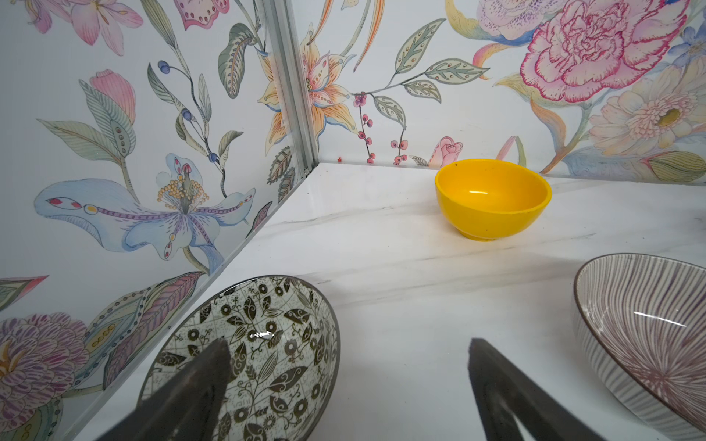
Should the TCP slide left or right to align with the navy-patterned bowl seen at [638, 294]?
right

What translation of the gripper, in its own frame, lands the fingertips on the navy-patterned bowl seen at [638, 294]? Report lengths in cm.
right by 21 centimetres, down by 4 centimetres and forward by 7 centimetres

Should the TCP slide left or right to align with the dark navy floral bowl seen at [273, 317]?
left

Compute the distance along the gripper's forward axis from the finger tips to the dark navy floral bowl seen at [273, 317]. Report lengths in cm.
9 centimetres

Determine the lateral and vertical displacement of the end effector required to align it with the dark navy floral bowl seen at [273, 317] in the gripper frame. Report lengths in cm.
left by 6 centimetres and down by 7 centimetres

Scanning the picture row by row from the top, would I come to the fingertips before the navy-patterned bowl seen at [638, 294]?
no

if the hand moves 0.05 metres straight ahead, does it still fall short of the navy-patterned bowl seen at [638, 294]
yes

